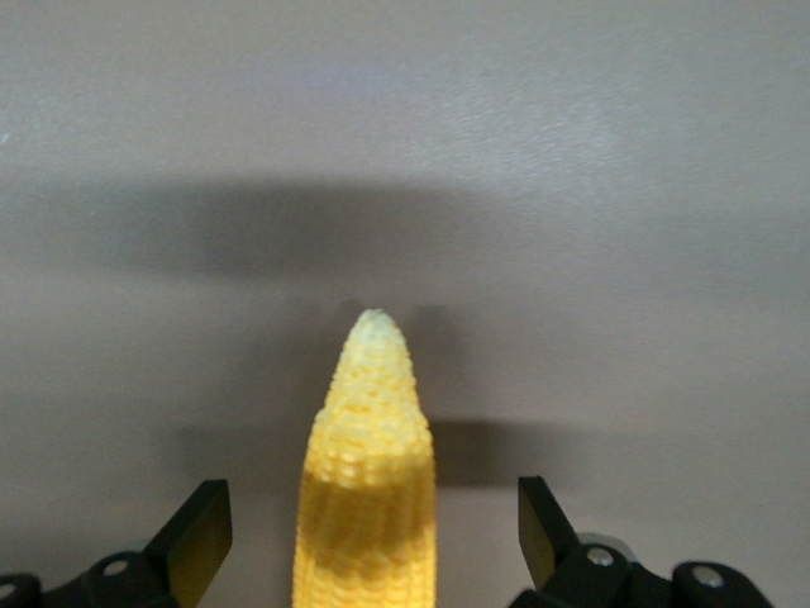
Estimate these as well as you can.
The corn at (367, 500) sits 1.3 in from the gripper's fingertips.
